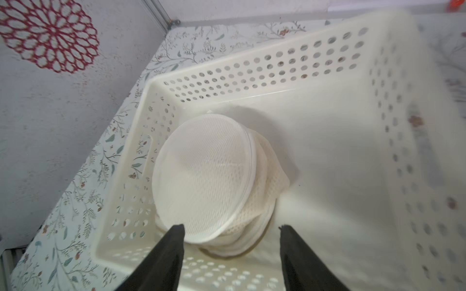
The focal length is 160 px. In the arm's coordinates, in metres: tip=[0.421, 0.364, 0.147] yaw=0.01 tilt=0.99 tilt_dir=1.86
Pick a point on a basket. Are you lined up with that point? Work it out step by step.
Basket: pixel (340, 92)
Going straight down, the gripper lands at: (271, 234)
Gap right in the picture ≈ 0.116 m
Gap up in the picture ≈ 0.167 m
Picture right, in the arm's axes = (cos(yaw), sin(yaw)) = (cos(0.01), sin(0.01)) = (1.000, 0.010)
Picture up, in the arm's axes = (-sin(yaw), cos(yaw)) = (-0.010, 1.000)
Move = gap right · picture right + gap up · picture up = 0.116 · (1.000, 0.010) + 0.167 · (-0.010, 1.000) = (0.114, 0.168) m
New position = tip + move = (0.421, 0.364) + (0.114, 0.168) = (0.535, 0.532) m
Distance to move = √(0.114² + 0.168²) = 0.203 m
Lined up (within 0.02 m)? 0.203 ≥ 0.02, so no
